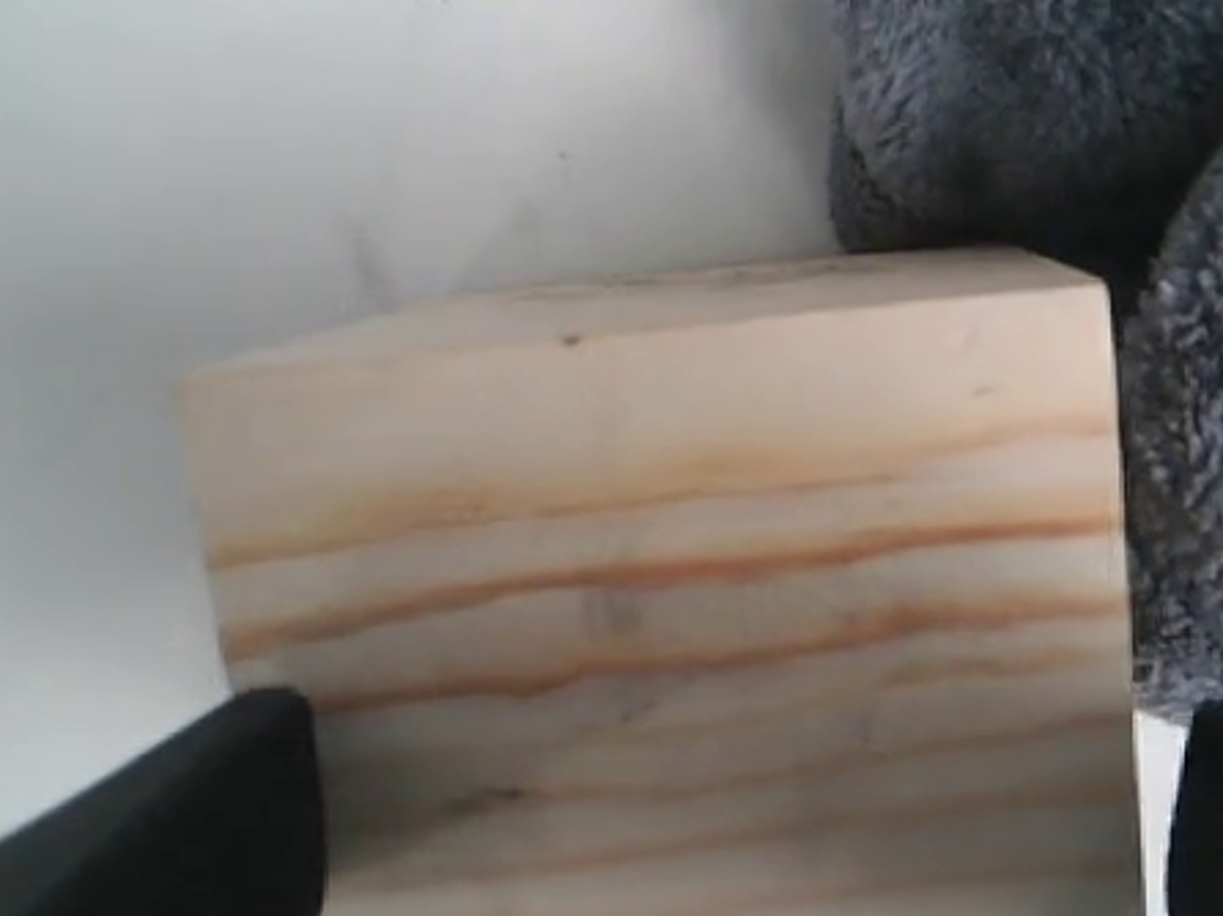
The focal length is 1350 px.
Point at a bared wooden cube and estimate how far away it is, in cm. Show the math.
Position in the image: (692, 601)
Endpoints: (322, 736), (1127, 688)
Apparent span = sqrt((1127 - 322)**2 + (736 - 688)**2) = 806 px
Physical span ~ 6.8 cm
Distance = focal length * physical span / apparent span = 1350 * 6.8 / 806 = 11.4 cm
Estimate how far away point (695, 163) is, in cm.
18.6
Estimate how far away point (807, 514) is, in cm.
11.0
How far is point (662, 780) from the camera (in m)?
0.116
